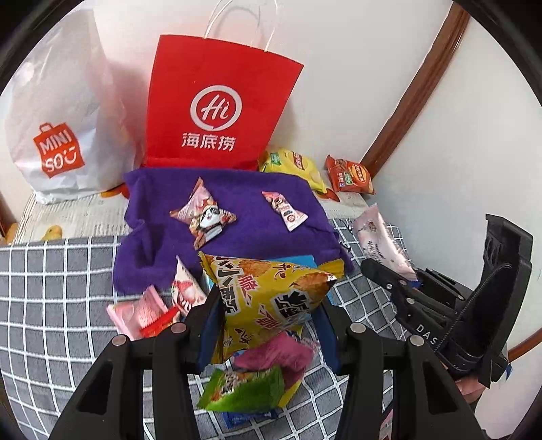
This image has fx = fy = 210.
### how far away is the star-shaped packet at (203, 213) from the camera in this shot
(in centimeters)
Around 29.1 cm.

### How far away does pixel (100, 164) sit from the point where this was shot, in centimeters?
I'd estimate 23.8 cm.

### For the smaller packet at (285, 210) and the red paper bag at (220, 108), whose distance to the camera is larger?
The smaller packet.

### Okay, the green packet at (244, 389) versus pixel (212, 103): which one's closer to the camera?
That would be the green packet at (244, 389).

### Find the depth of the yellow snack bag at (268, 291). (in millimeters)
That's 86 mm.

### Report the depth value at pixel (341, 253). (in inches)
That's 14.0 in.

